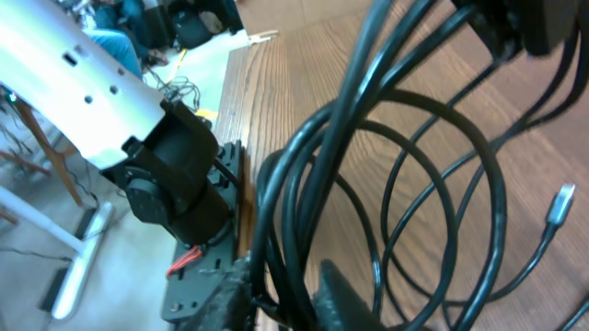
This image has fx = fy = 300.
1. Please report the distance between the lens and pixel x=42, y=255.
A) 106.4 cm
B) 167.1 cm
B
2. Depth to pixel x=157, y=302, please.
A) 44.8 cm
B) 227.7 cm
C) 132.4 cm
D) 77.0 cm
C
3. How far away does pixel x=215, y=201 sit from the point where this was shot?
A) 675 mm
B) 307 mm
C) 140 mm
B
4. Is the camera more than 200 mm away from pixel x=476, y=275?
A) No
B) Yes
B
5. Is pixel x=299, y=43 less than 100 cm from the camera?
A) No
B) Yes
B
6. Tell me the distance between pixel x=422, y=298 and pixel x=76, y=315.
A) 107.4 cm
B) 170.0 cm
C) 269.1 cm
B
